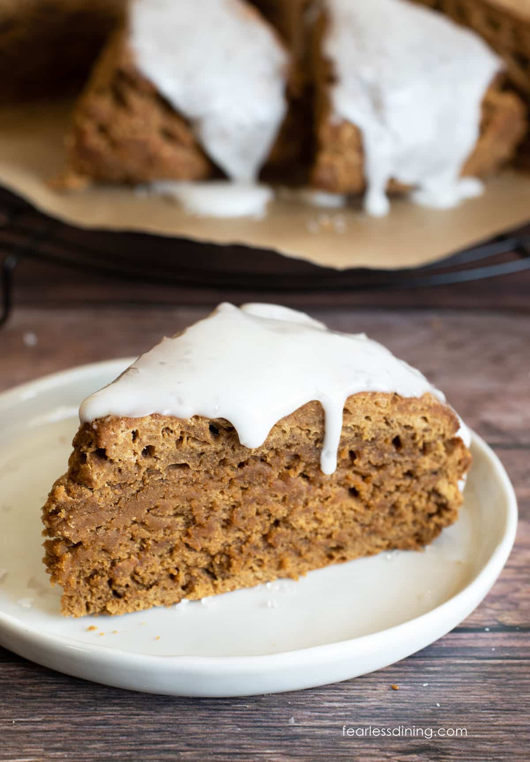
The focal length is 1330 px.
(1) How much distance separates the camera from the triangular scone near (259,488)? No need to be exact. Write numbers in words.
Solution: thirteen inches
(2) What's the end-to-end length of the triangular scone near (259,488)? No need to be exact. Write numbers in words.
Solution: four inches
